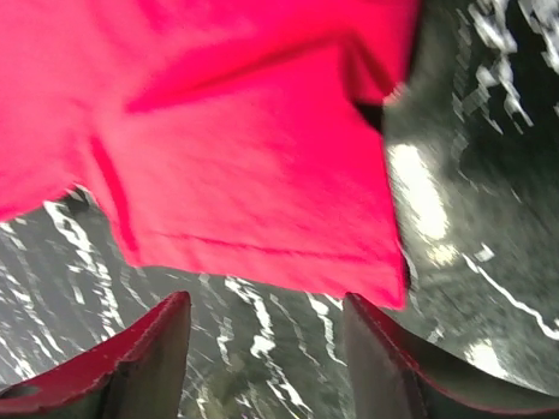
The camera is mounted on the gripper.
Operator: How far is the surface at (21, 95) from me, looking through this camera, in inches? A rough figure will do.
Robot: Roughly 11in.
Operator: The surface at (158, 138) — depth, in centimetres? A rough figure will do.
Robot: Roughly 23cm.
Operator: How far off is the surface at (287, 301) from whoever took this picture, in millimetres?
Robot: Roughly 241mm.
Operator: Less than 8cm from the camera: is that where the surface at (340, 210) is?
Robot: No.
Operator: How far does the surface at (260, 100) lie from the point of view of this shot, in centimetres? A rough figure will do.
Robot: Roughly 19cm.
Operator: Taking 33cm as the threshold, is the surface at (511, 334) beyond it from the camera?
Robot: No.
